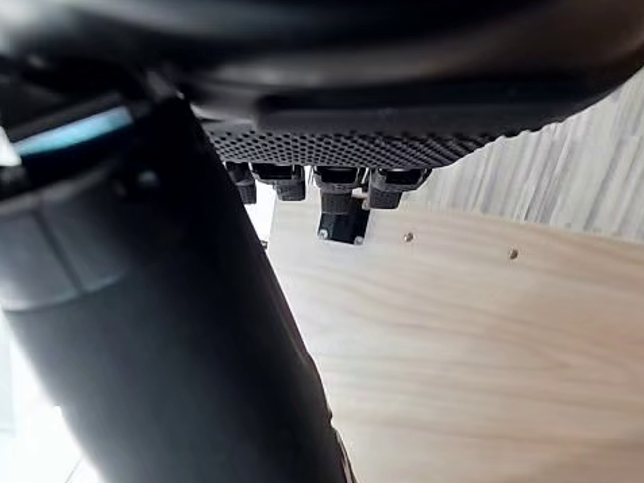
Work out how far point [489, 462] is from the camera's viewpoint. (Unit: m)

Approx. 0.386 m.

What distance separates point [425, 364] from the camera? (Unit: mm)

Approx. 369 mm.

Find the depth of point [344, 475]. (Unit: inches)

Approx. 3.3 in.

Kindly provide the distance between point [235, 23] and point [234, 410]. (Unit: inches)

Approx. 2.1 in.

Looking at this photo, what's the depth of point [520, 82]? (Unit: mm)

Approx. 61 mm.

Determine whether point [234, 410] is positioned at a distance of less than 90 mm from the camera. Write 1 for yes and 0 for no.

1

